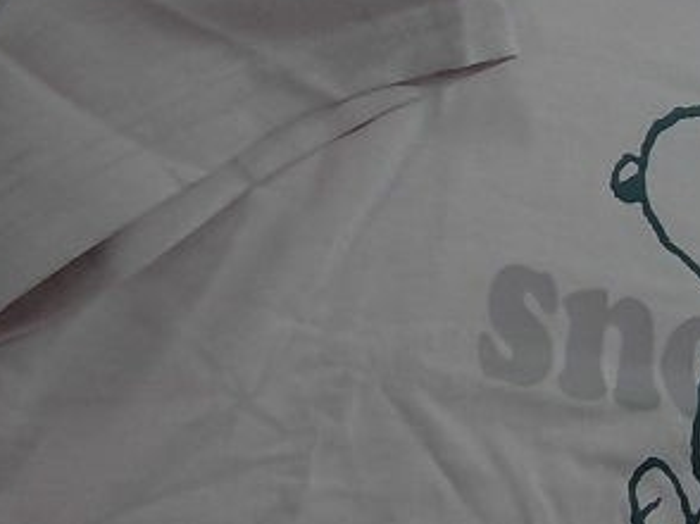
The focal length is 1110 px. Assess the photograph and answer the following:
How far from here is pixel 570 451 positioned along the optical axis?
0.324 metres

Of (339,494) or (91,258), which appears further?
(339,494)

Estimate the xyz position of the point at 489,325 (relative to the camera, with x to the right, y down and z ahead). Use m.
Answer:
(0.040, 0.018, 0.316)

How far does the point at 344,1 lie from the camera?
0.299 m

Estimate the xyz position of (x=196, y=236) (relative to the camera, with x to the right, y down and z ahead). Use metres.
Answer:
(-0.038, -0.006, 0.281)

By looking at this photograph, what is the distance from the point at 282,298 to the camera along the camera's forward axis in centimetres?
28.9

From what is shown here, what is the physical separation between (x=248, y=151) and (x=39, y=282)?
6.7 cm

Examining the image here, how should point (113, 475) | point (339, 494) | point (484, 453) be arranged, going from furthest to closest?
point (484, 453) → point (339, 494) → point (113, 475)

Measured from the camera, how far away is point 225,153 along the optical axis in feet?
0.928

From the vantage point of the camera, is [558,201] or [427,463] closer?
[427,463]

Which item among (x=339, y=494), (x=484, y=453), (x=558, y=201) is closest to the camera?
(x=339, y=494)

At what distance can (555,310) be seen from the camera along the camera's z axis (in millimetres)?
328

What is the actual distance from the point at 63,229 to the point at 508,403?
13.6cm

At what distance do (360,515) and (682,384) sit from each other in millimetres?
118

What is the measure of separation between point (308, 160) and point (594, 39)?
0.111m

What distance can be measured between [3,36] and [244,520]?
0.129 meters

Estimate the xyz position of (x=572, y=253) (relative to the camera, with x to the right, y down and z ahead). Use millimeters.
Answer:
(68, -3, 333)

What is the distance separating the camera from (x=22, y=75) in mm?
258

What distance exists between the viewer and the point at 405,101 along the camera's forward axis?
0.312 m

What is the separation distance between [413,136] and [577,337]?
0.079 meters

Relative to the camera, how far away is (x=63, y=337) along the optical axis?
26.5 centimetres

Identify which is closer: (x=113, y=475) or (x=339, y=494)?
(x=113, y=475)

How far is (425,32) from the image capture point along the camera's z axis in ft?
1.013
